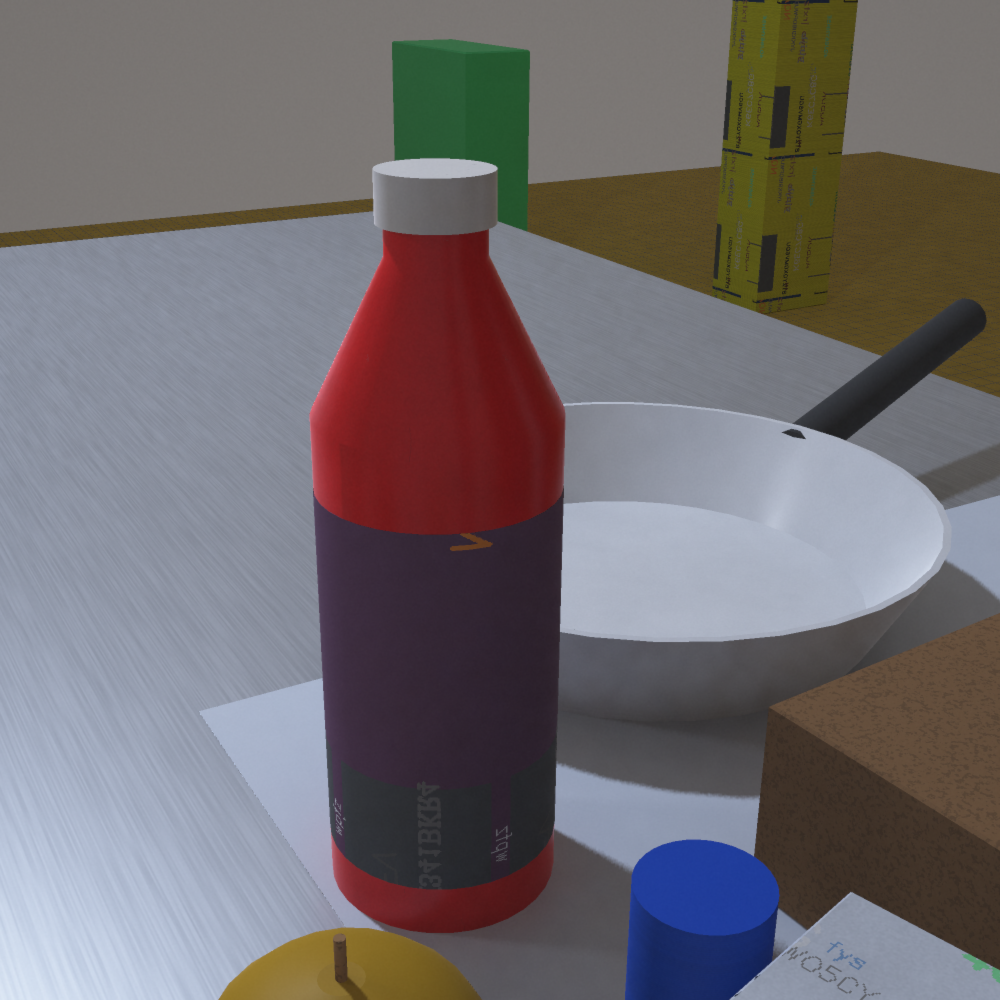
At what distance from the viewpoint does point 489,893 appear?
1.204ft

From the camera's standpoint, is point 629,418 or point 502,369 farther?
point 629,418

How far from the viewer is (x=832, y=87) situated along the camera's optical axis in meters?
3.469

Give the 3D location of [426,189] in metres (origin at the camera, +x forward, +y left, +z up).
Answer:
(0.307, 0.017, 0.071)

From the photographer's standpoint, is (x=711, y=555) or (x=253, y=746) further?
(x=711, y=555)

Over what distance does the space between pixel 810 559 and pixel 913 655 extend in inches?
7.69

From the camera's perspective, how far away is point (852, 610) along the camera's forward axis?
0.538 metres

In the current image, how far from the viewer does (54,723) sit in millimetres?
466

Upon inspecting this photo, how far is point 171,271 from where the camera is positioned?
42.82 inches

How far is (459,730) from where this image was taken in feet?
1.127

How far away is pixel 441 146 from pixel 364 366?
3439mm

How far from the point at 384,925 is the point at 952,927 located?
0.150 m

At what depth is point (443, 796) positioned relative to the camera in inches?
13.81

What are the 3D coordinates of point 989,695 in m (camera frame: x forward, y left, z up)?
(0.368, -0.135, -0.054)

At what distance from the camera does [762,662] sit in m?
0.445

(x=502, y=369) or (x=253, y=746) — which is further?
(x=253, y=746)

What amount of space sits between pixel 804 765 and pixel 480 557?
108 mm

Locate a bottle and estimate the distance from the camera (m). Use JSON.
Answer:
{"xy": [439, 570], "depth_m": 0.325}
